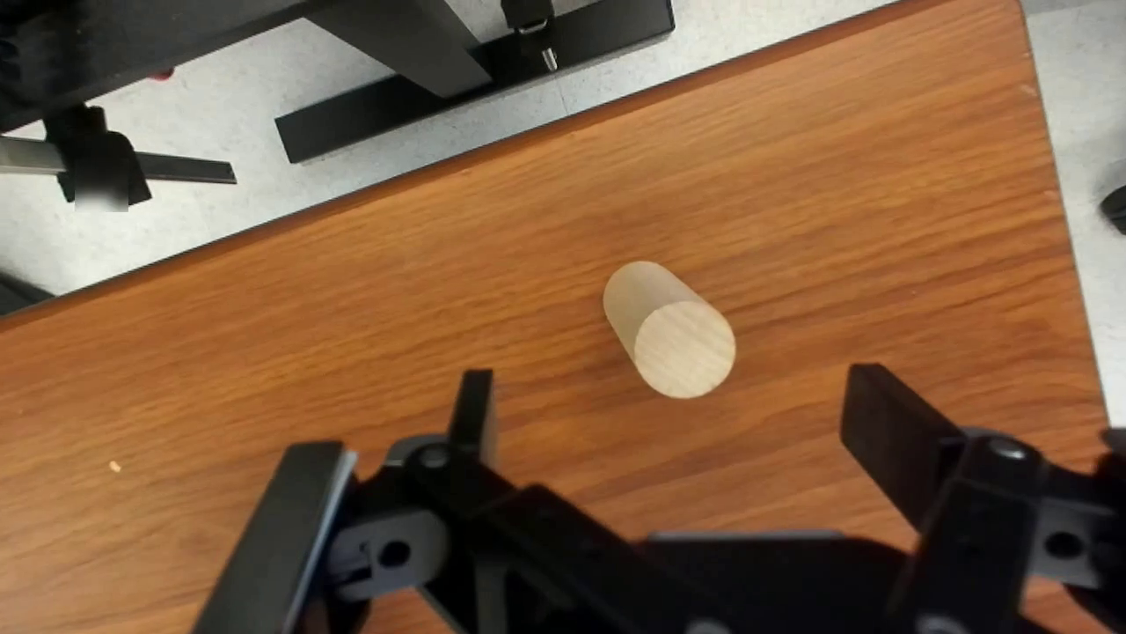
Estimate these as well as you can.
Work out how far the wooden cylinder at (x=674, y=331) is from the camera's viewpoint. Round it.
21 centimeters.

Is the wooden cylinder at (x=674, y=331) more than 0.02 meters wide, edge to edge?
Yes.

